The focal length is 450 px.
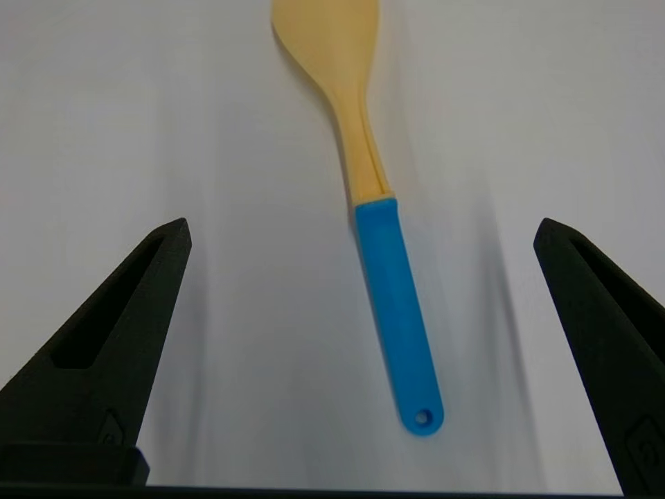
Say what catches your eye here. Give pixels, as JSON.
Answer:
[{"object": "spoon", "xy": [391, 305]}]

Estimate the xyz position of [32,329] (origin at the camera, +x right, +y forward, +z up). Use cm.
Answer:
(-11.9, 16.1, -3.2)

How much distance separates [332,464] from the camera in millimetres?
158

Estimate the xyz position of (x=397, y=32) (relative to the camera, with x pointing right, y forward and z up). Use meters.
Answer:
(0.027, 0.193, 0.092)

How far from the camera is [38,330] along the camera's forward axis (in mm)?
161

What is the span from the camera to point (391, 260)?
6.39 inches

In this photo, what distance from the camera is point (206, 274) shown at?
16.9 cm

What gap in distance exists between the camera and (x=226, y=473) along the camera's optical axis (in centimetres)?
15.6

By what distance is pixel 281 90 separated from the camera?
0.606 feet

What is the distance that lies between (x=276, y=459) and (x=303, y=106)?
0.137m

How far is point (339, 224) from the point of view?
0.573 ft

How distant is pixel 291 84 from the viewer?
18.5 centimetres
